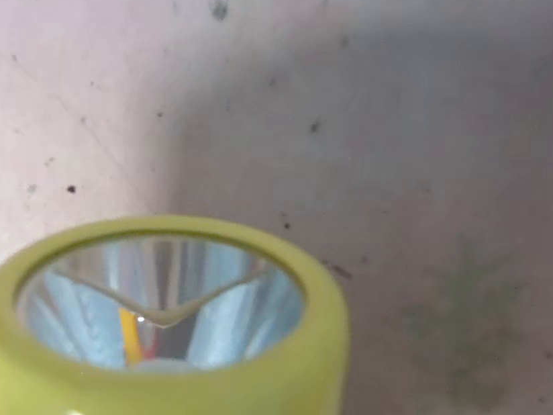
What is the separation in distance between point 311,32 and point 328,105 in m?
0.013

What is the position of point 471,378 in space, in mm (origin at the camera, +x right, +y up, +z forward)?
(38, -33, 106)

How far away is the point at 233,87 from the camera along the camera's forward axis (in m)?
0.091

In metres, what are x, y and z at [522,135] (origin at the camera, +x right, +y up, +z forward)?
(0.041, 0.012, 0.097)

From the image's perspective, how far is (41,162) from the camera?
0.089 metres

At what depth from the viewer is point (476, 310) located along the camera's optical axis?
0.340ft

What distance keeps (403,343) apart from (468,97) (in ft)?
0.151

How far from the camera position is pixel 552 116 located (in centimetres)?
9.7

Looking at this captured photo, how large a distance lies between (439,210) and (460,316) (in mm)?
21

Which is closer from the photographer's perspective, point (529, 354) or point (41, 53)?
point (41, 53)

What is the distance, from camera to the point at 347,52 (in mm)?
92

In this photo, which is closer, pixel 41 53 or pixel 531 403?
pixel 41 53

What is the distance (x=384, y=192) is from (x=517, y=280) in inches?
1.16

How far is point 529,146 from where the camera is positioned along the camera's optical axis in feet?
0.321

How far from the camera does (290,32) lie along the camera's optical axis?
90mm

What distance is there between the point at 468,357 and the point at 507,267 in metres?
0.019

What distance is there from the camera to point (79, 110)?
3.45 inches

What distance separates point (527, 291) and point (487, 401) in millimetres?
23

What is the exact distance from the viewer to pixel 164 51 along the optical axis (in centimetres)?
8.8

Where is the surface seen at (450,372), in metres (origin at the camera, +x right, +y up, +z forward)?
(0.034, -0.032, 0.106)
